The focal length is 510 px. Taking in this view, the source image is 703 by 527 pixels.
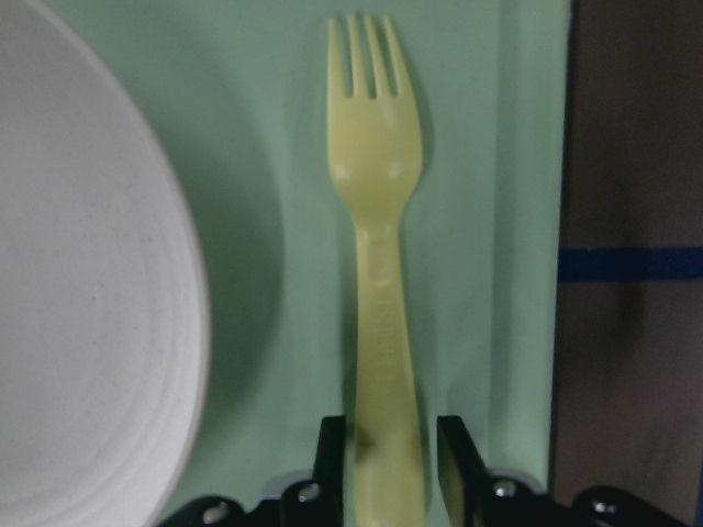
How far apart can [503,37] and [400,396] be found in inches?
4.33

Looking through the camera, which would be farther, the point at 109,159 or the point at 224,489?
the point at 224,489

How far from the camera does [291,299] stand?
158 millimetres

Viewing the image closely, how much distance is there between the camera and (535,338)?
158mm

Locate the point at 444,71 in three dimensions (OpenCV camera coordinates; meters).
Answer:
(0.027, -0.056, 0.149)

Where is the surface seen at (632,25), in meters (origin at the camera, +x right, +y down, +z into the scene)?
(0.080, -0.069, 0.145)

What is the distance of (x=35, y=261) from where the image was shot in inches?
6.16

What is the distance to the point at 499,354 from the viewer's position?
0.524 feet

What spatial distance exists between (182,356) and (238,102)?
7.5 cm

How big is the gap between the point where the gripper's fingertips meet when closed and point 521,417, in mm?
42

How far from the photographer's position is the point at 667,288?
0.510ft

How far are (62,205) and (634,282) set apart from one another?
0.175 m

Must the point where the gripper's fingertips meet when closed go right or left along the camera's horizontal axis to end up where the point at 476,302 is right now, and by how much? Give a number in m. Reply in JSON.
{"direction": "right", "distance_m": 0.026}

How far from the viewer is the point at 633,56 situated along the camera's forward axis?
0.479 ft

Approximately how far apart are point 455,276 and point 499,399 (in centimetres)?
4.2

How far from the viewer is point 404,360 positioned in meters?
0.155

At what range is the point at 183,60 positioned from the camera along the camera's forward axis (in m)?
0.149

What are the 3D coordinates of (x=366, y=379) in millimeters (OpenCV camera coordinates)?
(4, 35, 157)

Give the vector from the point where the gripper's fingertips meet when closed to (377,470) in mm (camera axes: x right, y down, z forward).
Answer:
(-5, 6, -3)

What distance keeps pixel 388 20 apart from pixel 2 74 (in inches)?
4.33

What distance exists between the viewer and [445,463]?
0.480 feet

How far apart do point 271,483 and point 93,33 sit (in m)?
0.148

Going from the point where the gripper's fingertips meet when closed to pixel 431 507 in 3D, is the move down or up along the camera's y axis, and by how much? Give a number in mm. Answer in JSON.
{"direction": "down", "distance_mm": 21}

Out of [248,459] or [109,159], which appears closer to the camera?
[109,159]
